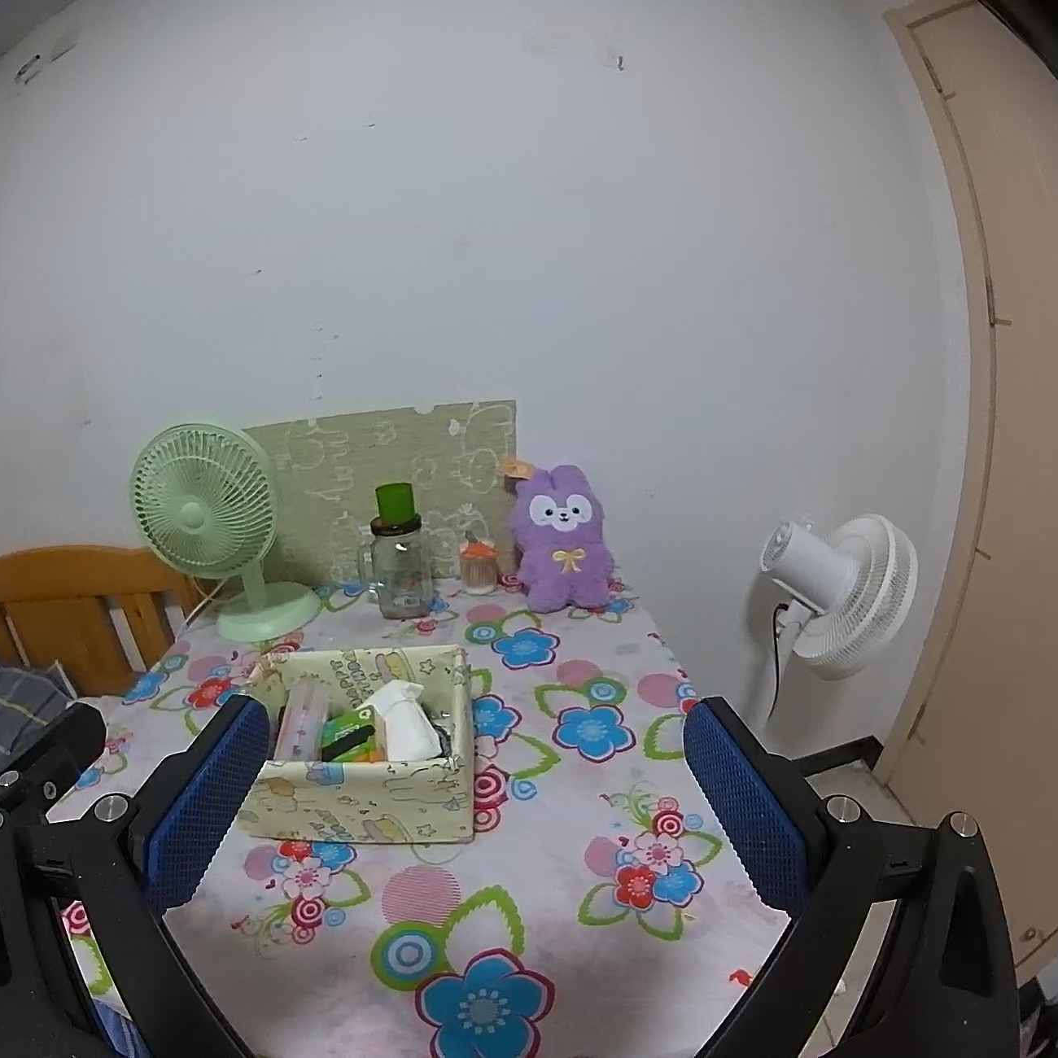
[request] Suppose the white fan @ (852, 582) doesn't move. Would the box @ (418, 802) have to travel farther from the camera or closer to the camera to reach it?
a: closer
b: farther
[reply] b
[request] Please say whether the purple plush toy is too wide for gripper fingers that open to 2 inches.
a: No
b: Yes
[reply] b
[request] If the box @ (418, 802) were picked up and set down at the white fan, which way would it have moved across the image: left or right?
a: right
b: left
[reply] a
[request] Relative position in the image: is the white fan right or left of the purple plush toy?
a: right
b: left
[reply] a
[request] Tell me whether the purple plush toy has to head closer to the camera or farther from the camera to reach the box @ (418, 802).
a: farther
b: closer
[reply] b
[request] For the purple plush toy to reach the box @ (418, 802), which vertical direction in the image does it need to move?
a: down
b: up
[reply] a
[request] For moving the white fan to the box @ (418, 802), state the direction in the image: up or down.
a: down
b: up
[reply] a
